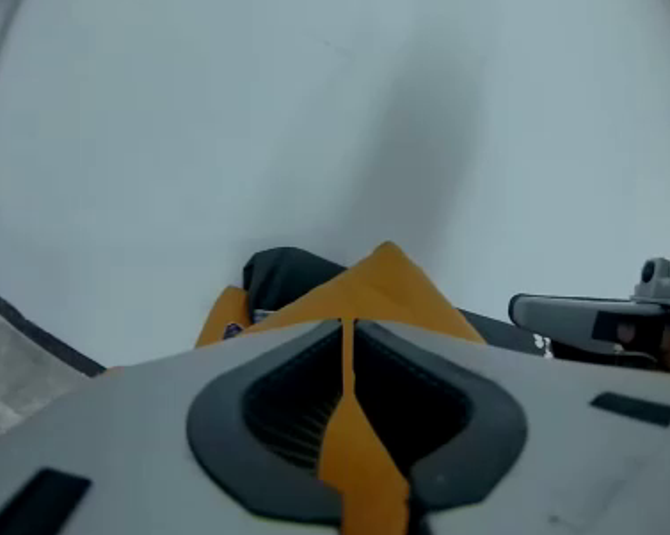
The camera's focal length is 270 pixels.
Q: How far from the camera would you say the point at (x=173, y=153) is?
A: Close to 41.1 cm.
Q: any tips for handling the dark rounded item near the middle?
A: Approach slowly, grip gently, avoid snagging neighbours.
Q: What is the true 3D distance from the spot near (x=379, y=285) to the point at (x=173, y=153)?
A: roughly 41.6 cm
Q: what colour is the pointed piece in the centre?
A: It's orange.
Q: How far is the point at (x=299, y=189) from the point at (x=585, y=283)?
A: It comes to 98.6 cm.
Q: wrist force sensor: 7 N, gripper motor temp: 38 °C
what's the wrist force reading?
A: 7 N
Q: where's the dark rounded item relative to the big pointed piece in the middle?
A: It's next to the pointed piece, on its left and partly behind it.
